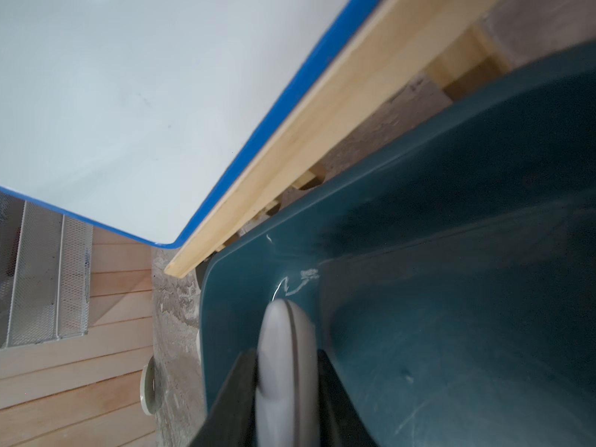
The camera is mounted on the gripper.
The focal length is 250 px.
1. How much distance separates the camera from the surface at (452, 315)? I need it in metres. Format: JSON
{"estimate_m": 0.118}
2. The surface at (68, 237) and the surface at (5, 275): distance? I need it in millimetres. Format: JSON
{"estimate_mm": 120}
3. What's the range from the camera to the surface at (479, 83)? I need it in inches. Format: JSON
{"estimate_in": 3.0}
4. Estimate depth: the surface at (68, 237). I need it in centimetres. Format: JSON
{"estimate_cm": 54.6}
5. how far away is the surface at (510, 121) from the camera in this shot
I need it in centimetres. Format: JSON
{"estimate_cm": 6.4}
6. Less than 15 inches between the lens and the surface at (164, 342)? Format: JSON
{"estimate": false}
